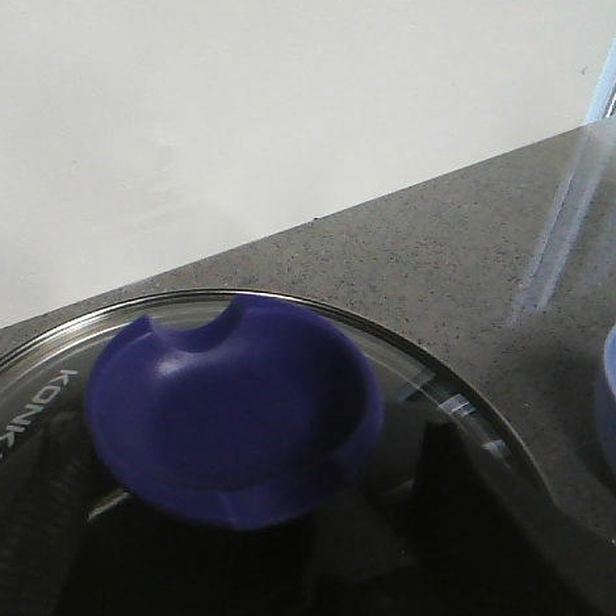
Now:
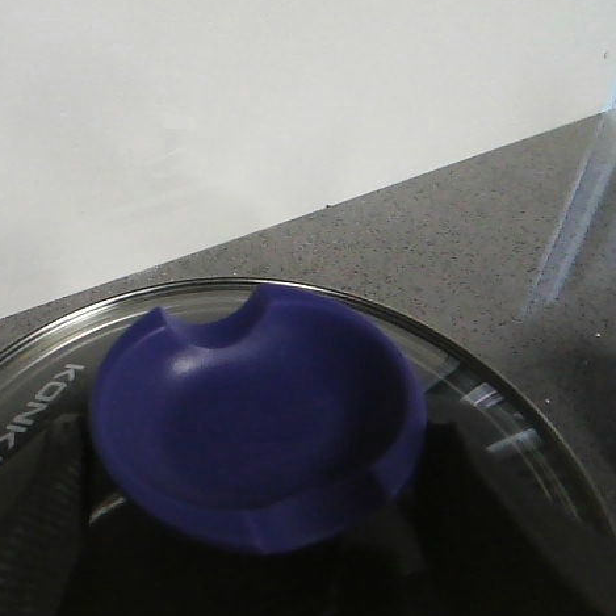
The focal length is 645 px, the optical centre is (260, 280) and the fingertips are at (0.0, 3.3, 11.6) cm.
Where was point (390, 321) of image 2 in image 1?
[363, 329]
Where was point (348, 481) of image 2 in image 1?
[312, 467]
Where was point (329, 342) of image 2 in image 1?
[300, 346]
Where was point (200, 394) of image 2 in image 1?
[183, 394]
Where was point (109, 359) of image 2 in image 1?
[100, 363]
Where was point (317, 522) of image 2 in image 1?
[286, 503]
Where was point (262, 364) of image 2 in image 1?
[239, 367]
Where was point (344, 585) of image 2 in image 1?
[321, 562]
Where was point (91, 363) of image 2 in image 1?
[84, 368]
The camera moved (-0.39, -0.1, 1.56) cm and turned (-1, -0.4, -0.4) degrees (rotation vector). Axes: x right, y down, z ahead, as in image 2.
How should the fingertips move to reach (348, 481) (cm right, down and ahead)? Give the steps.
In image 1: (312, 467)
Lens distortion: small
With the camera's turn undone = (312, 467) rotated by (1, 0.4, 0.4) degrees = (315, 455)
Parallax in x = 315 − 348 = -33 px
Pixels from centre = 315 − 260 = 55 px
Depth = (focal length × move right − pixels from centre × move ahead) / parallax = (645 × (-0.39) − 55 × 1.56) / (-33) = (-251.55 − 85.8) / (-33) = -337.35 / (-33) = 10.2 cm
Right of the camera = (x − centre x) × depth / focal length = (348 − 260) × 10.2 / 645 = 1.4 cm
Down from the camera = (y − centre y) × depth / focal length = (481 − 280) × 10.2 / 645 = 3.2 cm
From the fingertips = (right, down, depth) − fingertips = (1.4, 3.2, 10.2) − (0.0, 3.3, 11.6) = (1.4, -0.1, -1.4) cm
If I closed now, would that point be between the fingertips? yes
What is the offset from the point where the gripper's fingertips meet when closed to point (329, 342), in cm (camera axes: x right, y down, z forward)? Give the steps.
In image 1: (300, 346)
Lens distortion: small
With the camera's turn undone = (300, 346) rotated by (1, 0.4, 0.4) degrees = (304, 335)
Parallax in x = 304 − 329 = -25 px
Pixels from centre = 304 − 260 = 44 px
Depth = (focal length × move right − pixels from centre × move ahead) / parallax = (645 × (-0.39) − 44 × 1.56) / (-25) = (-251.55 − 68.64) / (-25) = -320.19 / (-25) = 12.8 cm
Right of the camera = (x − centre x) × depth / focal length = (329 − 260) × 12.8 / 645 = 1.4 cm
Down from the camera = (y − centre y) × depth / focal length = (342 − 280) × 12.8 / 645 = 1.2 cm
From the fingertips = (right, down, depth) − fingertips = (1.4, 1.2, 12.8) − (0.0, 3.3, 11.6) = (1.4, -2.1, 1.2) cm
If I closed now, would that point be between the fingertips? no
